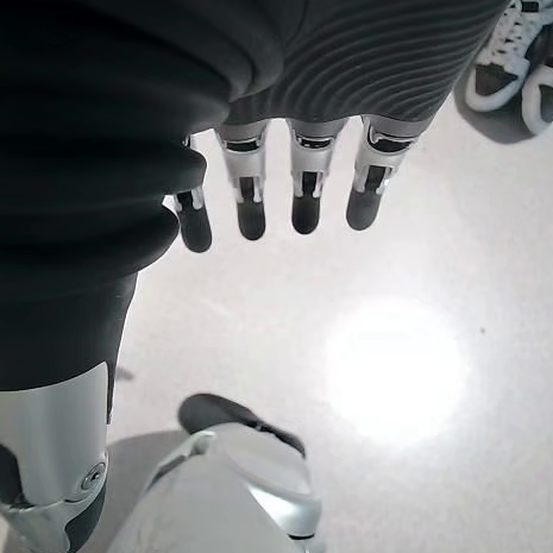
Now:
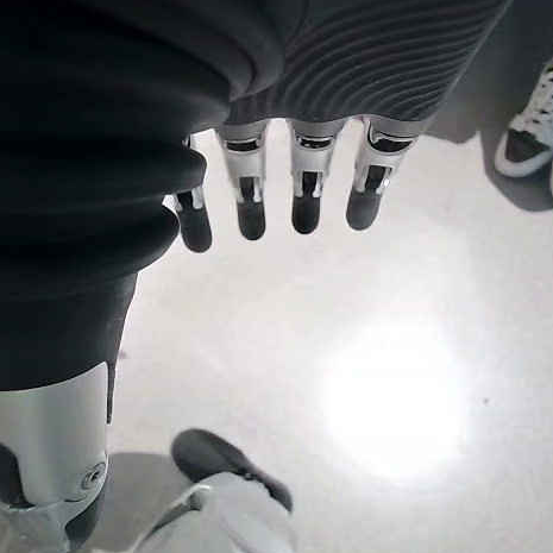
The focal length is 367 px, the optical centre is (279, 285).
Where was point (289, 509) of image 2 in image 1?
[302, 452]
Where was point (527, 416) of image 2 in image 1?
[524, 341]
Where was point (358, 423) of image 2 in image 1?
[361, 368]
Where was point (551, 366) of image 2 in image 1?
[542, 290]
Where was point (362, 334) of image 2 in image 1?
[354, 282]
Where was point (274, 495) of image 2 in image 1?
[285, 441]
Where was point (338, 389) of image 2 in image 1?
[337, 337]
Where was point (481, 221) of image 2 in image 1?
[458, 159]
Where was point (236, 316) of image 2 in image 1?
[226, 280]
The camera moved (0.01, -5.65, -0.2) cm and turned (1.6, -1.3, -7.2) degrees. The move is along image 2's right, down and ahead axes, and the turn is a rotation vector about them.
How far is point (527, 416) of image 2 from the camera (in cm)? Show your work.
In image 1: (524, 341)
Lens distortion: small
With the camera's turn undone = (524, 341) rotated by (-1.6, 1.3, 7.2) degrees = (528, 384)
Shift in y = 384 − 416 = -32 px
Pixels from centre = 384 − 285 = 99 px
Depth = (focal length × move down − pixels from centre × move ahead) ÷ shift = (367 × (-5.65) − 99 × (-0.2)) ÷ (-32) = (-2073.55 − (-19.8)) ÷ (-32) = -2053.75 ÷ (-32) = 64.2 cm
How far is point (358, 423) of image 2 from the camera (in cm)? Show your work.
In image 1: (361, 368)
Lens distortion: small
With the camera's turn undone = (361, 368) rotated by (-1.6, 1.3, 7.2) degrees = (359, 390)
Shift in y = 390 − 423 = -33 px
Pixels from centre = 390 − 285 = 105 px
Depth = (focal length × move down − pixels from centre × move ahead) ÷ shift = (367 × (-5.65) − 105 × (-0.2)) ÷ (-33) = (-2073.55 − (-21)) ÷ (-33) = -2052.55 ÷ (-33) = 62.2 cm
